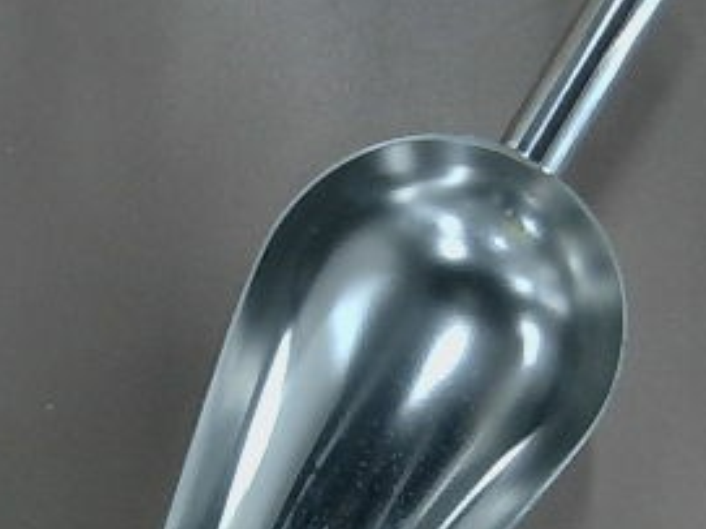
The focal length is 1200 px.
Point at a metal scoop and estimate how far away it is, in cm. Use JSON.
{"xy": [420, 355], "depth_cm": 32.1}
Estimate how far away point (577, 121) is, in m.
0.307
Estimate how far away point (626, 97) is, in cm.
35.1
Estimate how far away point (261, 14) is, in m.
0.355
